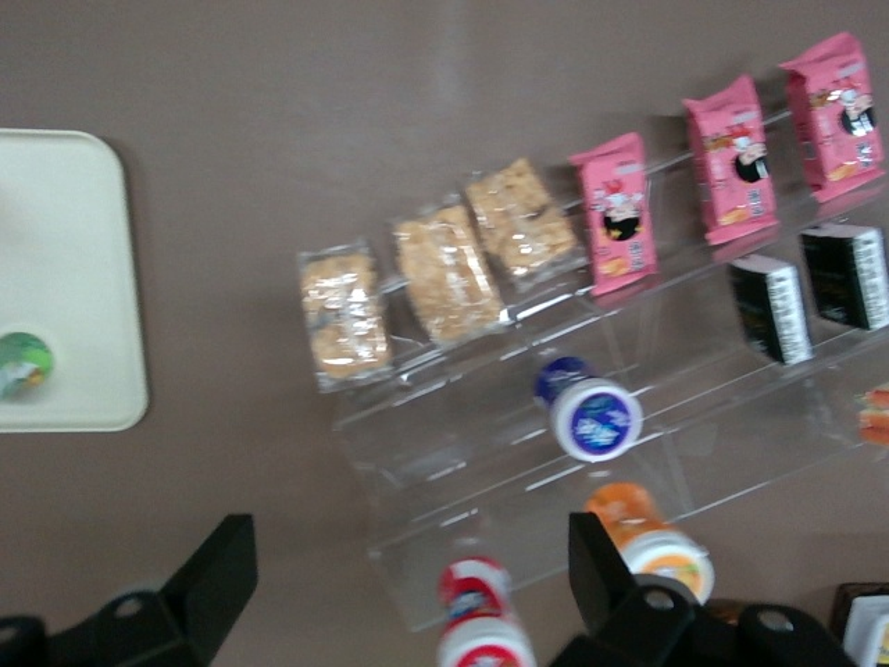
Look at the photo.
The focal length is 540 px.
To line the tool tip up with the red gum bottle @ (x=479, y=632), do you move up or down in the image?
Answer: Aiming the end effector at the red gum bottle @ (x=479, y=632) requires, in the camera image, a move down.
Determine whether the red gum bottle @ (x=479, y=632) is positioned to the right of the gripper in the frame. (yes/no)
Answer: yes
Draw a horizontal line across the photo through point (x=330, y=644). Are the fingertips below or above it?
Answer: The fingertips appear above point (x=330, y=644) in the photo.
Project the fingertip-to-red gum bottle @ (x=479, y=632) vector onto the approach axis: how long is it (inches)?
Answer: The approach-axis offset between the TCP and the red gum bottle @ (x=479, y=632) is 5.8 inches.
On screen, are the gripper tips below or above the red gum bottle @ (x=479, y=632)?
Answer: The gripper tips appear above the red gum bottle @ (x=479, y=632) in the camera image.
